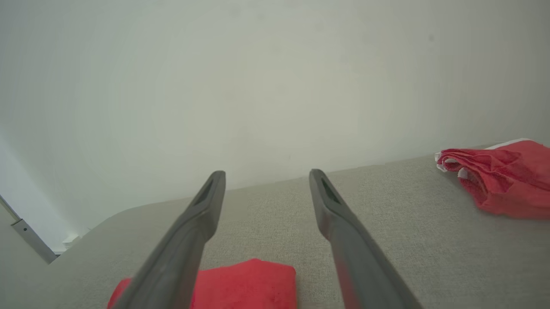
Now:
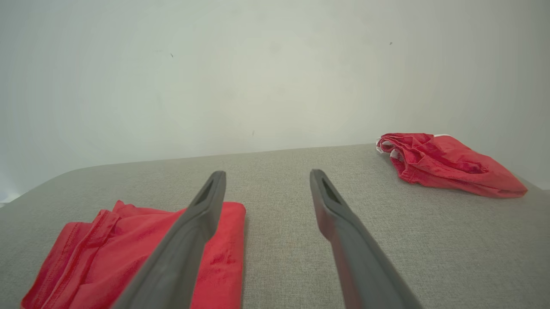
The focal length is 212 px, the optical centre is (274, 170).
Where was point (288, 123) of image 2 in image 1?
[323, 142]
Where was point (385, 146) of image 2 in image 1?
[449, 164]
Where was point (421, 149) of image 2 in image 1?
[506, 173]
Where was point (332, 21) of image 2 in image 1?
[359, 26]
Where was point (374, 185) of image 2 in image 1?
[446, 221]
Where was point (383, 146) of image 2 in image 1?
[446, 165]
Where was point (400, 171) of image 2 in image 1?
[479, 200]
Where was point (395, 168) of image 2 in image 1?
[469, 193]
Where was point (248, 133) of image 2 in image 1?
[280, 157]
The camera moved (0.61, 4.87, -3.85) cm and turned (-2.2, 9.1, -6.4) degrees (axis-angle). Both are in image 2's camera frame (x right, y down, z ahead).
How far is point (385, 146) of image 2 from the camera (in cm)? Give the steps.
Same point in image 1: (449, 164)
Lens distortion: small
With the camera's turn undone = (449, 164) rotated by (2.2, -9.1, 6.4) degrees = (399, 173)
Parallax in y = 173 - 146 = 27 px
Pixels from centre = 173 - 170 = 3 px
Depth = (focal length * move down - pixels from centre * move ahead) / parallax = (212 * 4.87 - 3 * (-3.85)) / 27 = (1032.44 - (-11.55)) / 27 = 1043.99 / 27 = 38.7 cm
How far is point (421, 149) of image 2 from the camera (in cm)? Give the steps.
Same point in image 1: (506, 173)
Lens distortion: too large to triangulate
Depth by eye ≈ 29.3 cm
